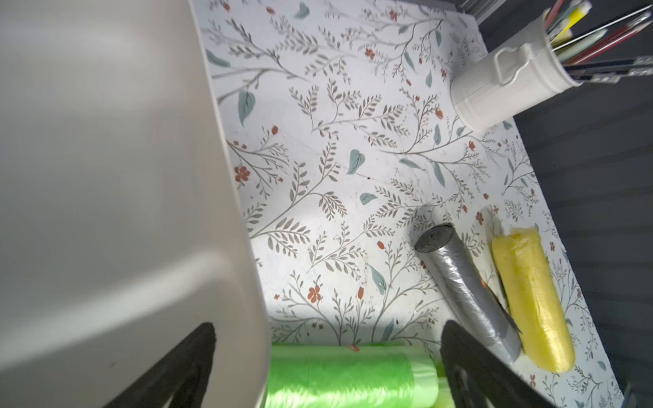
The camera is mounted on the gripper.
The light green roll at pixel <318, 376> is staying where it is; to get the flowery table cover at pixel <359, 160> there, must it go farther from the camera or closer to it? Closer.
Answer left or right: which side of the hand is the yellow roll at pixel <518, 252> on in the photo? Right.
Which way must the flowery table cover at pixel <359, 160> move, left or right in the image, to line up with the gripper? Left.
